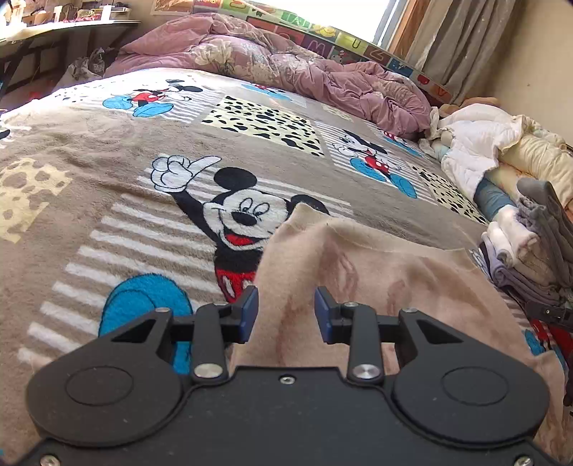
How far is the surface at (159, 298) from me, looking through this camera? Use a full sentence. The camera sees the surface at (159, 298) at a depth of 19.1 cm.
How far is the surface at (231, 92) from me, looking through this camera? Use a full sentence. The camera sees the surface at (231, 92) at a depth of 75.6 cm.
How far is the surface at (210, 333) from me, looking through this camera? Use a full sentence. The camera sees the surface at (210, 333) at a depth of 7.7 cm.
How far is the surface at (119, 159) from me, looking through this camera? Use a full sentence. The camera sees the surface at (119, 159) at a depth of 30.7 cm.
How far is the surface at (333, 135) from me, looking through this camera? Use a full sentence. The camera sees the surface at (333, 135) at a depth of 73.1 cm.
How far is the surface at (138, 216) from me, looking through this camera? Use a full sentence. The camera sees the surface at (138, 216) at a depth of 24.8 cm.
